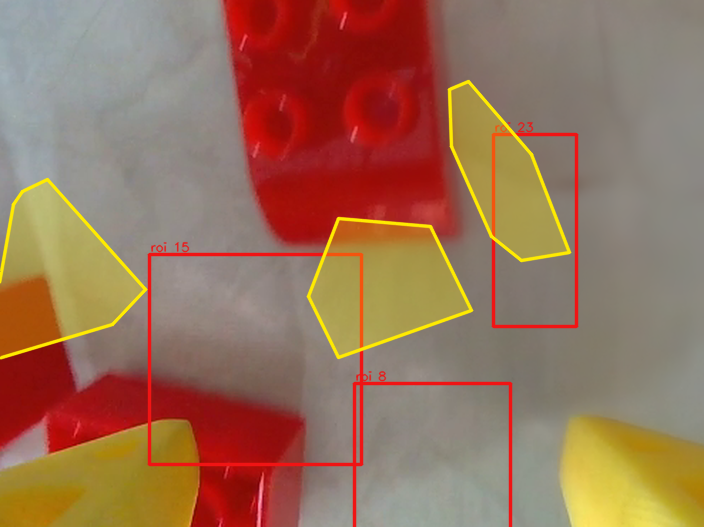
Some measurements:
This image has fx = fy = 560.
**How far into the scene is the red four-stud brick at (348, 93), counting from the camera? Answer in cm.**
Approx. 7.9 cm

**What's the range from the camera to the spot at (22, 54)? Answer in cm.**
Approx. 11.9 cm

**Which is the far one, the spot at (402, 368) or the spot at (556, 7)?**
The spot at (402, 368)

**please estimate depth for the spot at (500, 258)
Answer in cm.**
Approx. 10.1 cm

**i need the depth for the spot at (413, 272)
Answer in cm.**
Approx. 10.7 cm

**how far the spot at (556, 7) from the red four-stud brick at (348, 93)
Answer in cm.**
Approx. 3.9 cm

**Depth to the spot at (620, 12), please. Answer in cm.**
Approx. 8.6 cm

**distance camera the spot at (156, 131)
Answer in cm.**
Approx. 11.5 cm

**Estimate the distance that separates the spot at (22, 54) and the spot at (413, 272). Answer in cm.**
Approx. 9.6 cm

